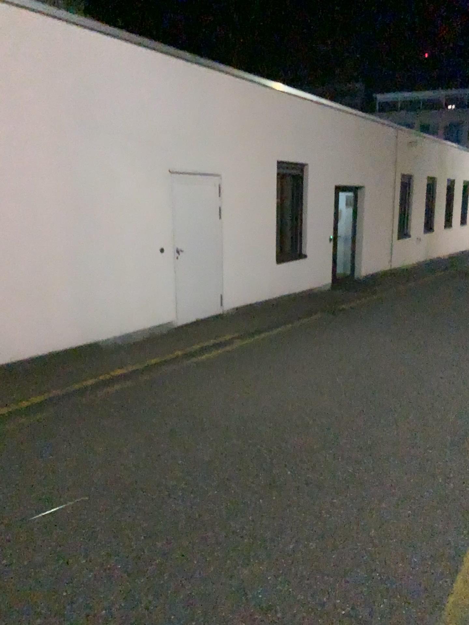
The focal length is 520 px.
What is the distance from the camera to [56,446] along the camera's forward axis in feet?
11.7

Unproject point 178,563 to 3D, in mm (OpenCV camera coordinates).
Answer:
(-246, 1152, 2326)

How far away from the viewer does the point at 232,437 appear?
3.67 m

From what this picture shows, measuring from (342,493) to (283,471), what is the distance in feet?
1.32

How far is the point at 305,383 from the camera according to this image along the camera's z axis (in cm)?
480

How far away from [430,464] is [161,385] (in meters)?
2.44

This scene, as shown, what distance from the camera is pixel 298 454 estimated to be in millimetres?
3404

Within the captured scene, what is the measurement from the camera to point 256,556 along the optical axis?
238 centimetres

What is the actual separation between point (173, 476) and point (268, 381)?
1.91 m

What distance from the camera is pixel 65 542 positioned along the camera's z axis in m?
2.50

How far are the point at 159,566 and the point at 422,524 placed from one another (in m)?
1.31

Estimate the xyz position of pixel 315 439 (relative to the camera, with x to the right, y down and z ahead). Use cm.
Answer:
(57, 93, 363)

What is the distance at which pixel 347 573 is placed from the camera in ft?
7.41

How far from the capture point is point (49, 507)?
2.80m

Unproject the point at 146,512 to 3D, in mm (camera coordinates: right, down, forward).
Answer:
(-457, 1088, 2742)

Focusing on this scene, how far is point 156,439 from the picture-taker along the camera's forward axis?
3.65m
